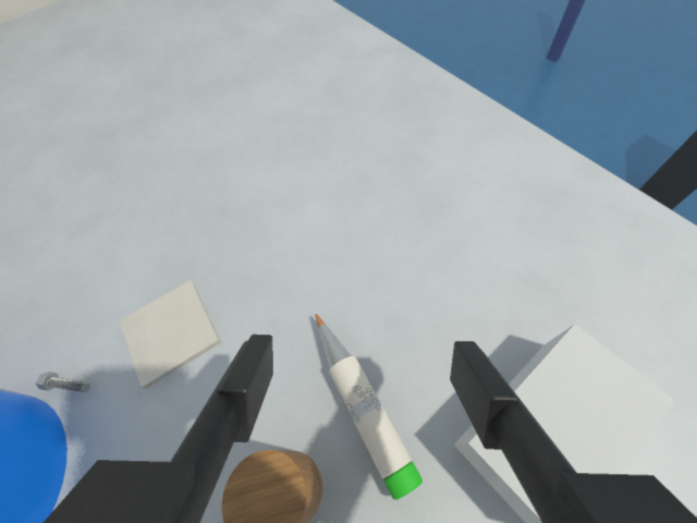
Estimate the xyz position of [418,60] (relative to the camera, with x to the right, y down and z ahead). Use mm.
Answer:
(69, -198, 345)

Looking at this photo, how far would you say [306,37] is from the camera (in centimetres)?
38.3

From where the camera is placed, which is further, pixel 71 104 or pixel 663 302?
pixel 71 104

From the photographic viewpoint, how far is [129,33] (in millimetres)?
423

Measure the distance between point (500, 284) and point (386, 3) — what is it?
8.124 feet

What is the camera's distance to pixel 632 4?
1889 mm

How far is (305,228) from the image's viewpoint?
26.1 centimetres

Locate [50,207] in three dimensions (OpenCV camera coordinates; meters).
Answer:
(-0.252, -0.046, 0.296)

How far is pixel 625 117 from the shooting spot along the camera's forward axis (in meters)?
1.509

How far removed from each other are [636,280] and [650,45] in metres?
2.260

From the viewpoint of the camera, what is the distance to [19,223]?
0.290m

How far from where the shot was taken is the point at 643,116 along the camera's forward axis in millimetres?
1503

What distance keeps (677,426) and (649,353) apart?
0.123 feet

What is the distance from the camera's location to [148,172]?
30.5 cm

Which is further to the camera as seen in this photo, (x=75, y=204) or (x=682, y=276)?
(x=75, y=204)

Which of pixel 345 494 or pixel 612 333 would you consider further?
pixel 612 333

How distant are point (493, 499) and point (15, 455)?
0.237 meters
